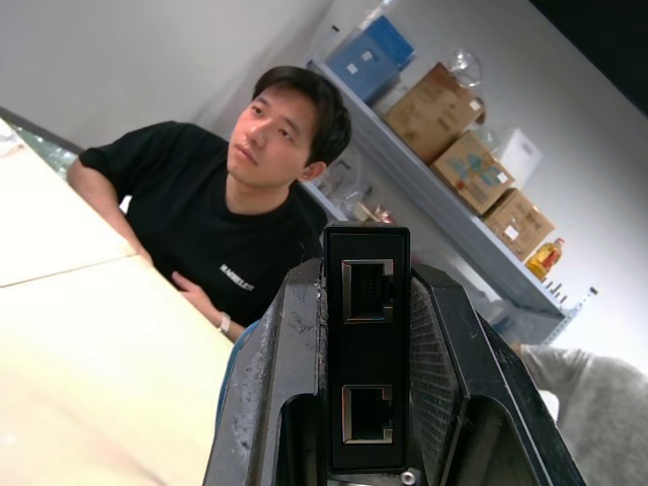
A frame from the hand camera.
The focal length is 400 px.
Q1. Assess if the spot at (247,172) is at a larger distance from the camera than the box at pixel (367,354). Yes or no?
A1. yes

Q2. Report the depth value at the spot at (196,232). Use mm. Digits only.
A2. 820

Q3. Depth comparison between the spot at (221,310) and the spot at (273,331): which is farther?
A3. spot at (221,310)

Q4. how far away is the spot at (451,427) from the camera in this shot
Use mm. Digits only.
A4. 62

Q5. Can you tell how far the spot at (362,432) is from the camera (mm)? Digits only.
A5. 87

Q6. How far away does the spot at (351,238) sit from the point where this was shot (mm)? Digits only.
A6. 91

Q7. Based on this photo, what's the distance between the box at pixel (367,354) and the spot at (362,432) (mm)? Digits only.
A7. 17

